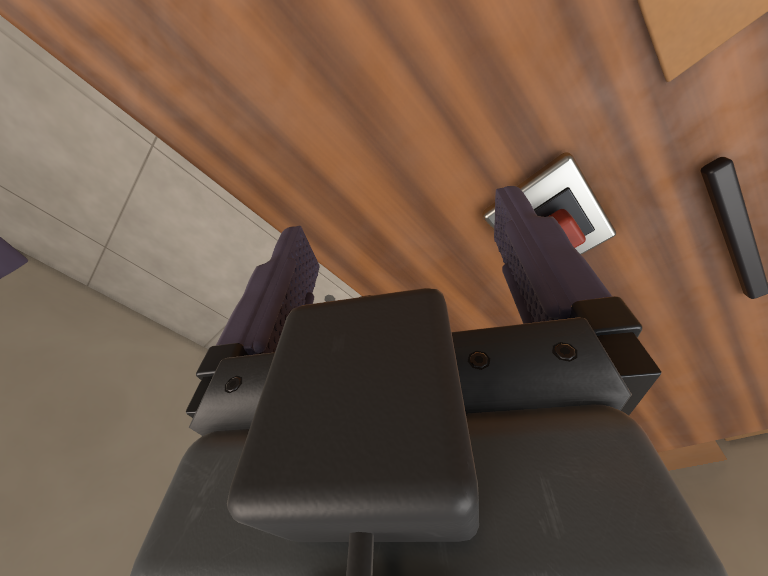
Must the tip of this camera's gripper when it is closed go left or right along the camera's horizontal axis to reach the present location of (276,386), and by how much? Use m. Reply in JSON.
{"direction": "left", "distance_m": 0.024}

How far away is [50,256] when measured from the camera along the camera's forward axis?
1.42 meters

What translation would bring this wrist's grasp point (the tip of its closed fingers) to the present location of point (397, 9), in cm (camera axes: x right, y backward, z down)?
(0.3, -6.5, -17.4)

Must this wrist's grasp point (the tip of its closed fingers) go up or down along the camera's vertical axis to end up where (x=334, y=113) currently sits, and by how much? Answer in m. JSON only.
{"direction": "up", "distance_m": 0.124}

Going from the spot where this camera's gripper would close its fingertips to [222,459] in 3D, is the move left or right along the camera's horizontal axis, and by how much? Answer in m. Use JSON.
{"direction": "left", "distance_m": 0.041}

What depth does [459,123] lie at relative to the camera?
26.4cm

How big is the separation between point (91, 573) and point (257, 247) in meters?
1.32

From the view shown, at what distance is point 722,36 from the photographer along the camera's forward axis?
21.5 centimetres

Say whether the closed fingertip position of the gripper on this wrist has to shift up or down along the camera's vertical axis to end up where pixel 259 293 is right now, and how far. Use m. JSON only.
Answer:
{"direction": "down", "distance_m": 0.031}

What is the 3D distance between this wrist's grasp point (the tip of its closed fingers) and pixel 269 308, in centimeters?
7.5

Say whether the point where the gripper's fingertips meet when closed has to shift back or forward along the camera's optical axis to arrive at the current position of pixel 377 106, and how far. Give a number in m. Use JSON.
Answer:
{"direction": "forward", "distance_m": 0.105}

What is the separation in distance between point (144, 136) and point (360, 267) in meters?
1.15

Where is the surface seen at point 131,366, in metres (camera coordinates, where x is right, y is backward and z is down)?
(-1.239, -1.485, 0.385)

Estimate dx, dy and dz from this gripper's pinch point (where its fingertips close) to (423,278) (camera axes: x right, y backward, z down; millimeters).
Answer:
(42, -220, 17)

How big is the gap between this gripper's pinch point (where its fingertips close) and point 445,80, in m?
0.17

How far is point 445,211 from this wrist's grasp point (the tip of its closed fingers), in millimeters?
179

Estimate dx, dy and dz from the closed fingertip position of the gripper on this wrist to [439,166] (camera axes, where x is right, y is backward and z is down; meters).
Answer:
(0.046, -0.133, -0.087)

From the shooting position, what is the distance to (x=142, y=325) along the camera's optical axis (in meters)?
1.61

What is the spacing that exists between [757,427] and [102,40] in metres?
1.04

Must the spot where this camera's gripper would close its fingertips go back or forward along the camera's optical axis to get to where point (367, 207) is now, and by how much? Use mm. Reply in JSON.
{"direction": "forward", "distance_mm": 165}
